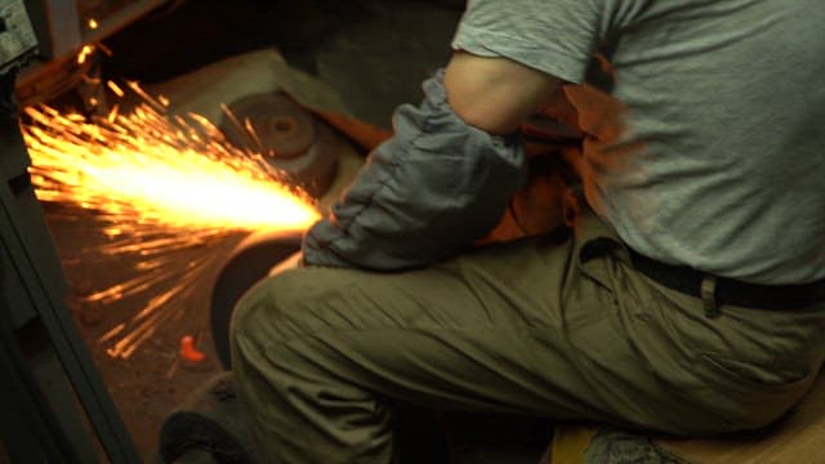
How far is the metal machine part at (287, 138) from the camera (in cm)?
285.5
